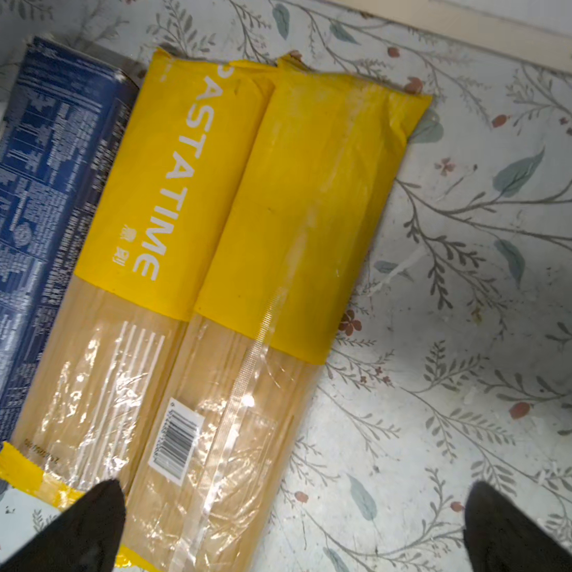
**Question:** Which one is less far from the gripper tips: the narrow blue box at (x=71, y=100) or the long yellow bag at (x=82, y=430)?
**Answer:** The long yellow bag is the nearer one.

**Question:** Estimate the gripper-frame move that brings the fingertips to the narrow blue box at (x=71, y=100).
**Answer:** You'd move 13.5 cm to the left, 9.7 cm up and 17.0 cm forward.

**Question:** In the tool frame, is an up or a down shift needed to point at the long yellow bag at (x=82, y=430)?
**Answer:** In the end effector's frame, pointing straight at the long yellow bag at (x=82, y=430) requires the gripper to move down.

